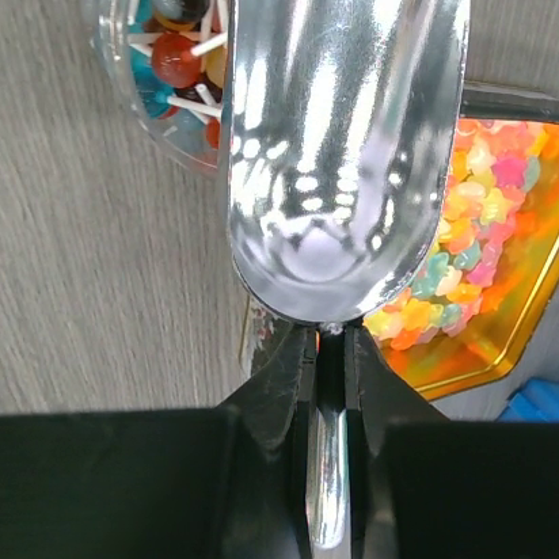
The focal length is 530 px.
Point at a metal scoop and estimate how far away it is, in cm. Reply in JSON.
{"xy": [349, 37], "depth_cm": 11.3}
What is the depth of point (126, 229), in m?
0.21
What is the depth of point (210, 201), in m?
0.23
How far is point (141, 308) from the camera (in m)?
0.24
